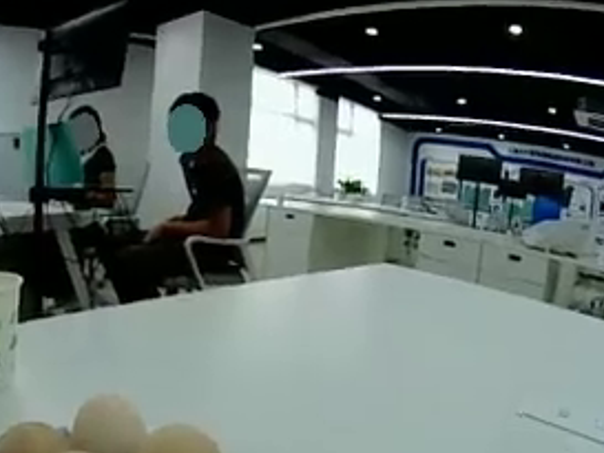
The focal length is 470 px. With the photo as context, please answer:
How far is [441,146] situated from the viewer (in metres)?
6.522

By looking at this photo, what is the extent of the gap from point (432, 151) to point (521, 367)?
6.436 meters

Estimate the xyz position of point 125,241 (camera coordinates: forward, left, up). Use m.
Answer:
(2.019, 0.800, -0.056)

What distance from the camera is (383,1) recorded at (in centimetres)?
397.9

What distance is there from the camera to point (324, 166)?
632.1 centimetres

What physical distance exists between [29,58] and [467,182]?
5.269 meters

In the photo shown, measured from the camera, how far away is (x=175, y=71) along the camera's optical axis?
4.242 m

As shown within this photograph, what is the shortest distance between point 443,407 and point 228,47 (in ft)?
14.800

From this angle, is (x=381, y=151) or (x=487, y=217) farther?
(x=381, y=151)

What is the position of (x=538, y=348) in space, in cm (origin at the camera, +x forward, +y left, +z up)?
(54.3, -31.7, -14.0)

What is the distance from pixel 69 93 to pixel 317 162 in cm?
501.7

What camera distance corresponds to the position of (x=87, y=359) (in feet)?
1.192

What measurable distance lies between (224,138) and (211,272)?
8.893 feet

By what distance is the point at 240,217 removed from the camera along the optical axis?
2044 millimetres

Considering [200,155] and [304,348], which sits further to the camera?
[200,155]

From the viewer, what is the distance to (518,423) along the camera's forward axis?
33.0 centimetres

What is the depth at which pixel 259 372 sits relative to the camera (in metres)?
0.384

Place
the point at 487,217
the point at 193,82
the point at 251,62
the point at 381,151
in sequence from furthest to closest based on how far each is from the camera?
the point at 381,151, the point at 487,217, the point at 251,62, the point at 193,82

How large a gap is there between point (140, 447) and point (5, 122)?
483.2 centimetres

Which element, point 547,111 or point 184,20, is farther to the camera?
point 547,111

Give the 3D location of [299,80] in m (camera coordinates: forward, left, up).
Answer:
(6.319, -0.031, 2.046)

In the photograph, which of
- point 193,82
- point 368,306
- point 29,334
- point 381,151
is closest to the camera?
point 29,334

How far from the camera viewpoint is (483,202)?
571.0 centimetres
